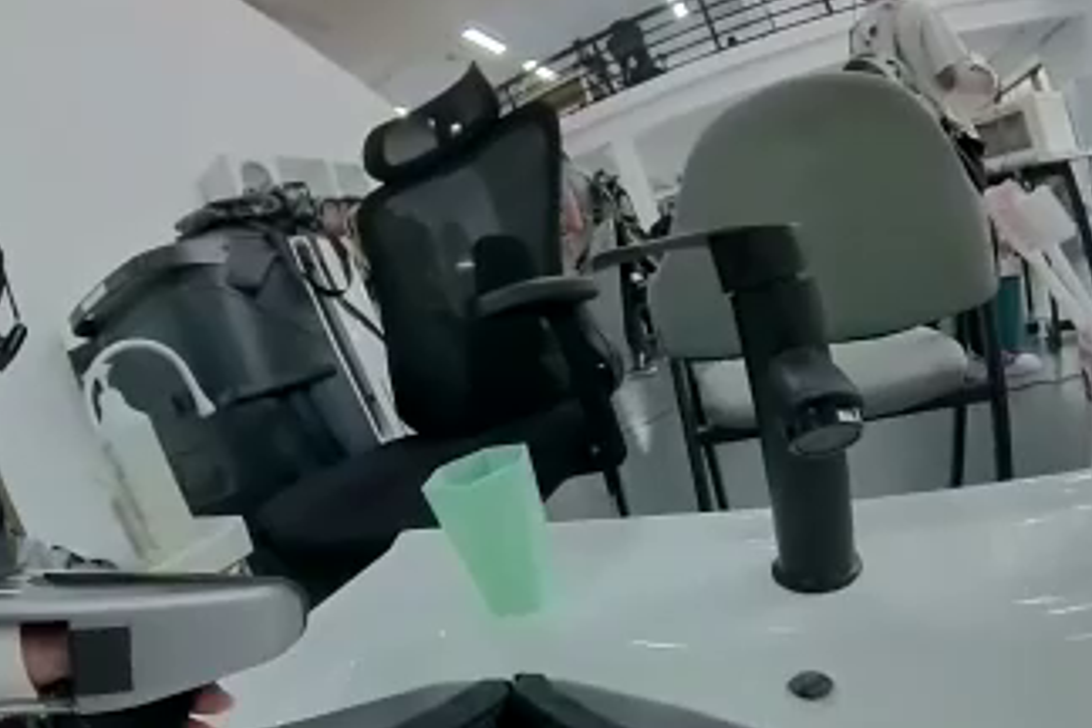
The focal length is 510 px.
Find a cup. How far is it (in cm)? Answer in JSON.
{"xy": [487, 500], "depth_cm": 28.6}
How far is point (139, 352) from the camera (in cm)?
83.4
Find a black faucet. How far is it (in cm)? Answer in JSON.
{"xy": [807, 409], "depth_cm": 14.1}
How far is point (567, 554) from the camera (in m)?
0.350
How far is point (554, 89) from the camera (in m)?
5.132
